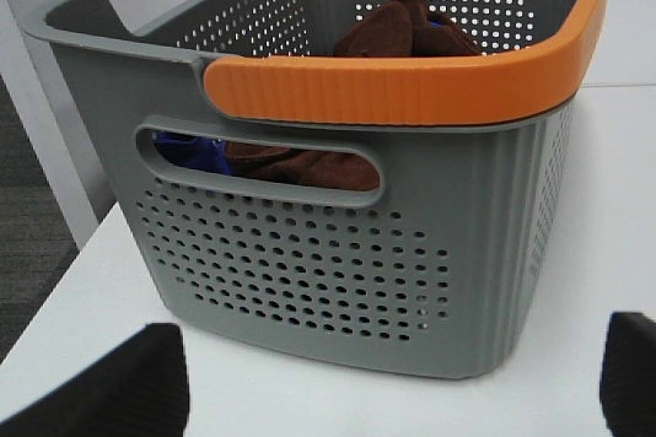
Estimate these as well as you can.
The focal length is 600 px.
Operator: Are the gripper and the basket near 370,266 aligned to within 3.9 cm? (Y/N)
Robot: N
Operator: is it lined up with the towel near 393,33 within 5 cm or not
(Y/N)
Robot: Y
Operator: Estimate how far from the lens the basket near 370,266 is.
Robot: about 29.1 cm
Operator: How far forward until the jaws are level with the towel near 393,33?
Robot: about 43.4 cm
